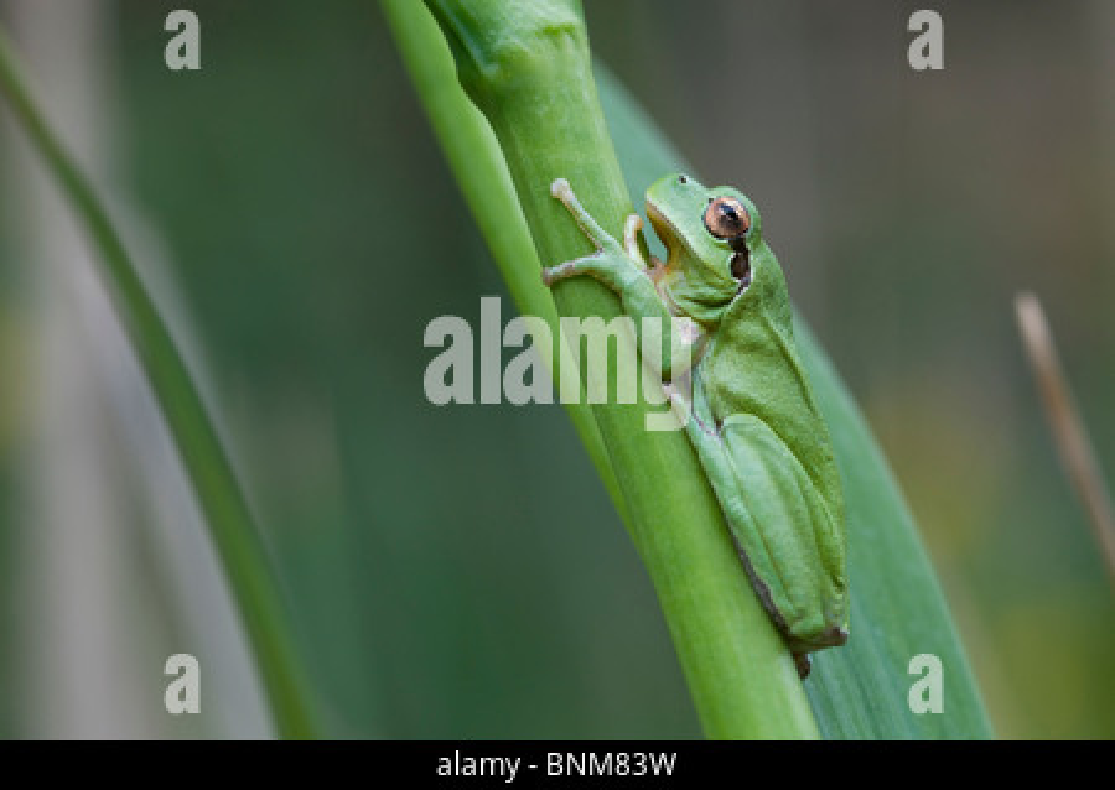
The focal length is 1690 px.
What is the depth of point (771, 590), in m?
0.117
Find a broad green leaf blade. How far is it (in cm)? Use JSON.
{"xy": [870, 536], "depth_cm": 15.0}
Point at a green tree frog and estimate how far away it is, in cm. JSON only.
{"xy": [737, 392], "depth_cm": 15.2}
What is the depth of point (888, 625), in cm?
14.3
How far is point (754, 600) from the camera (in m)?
0.115
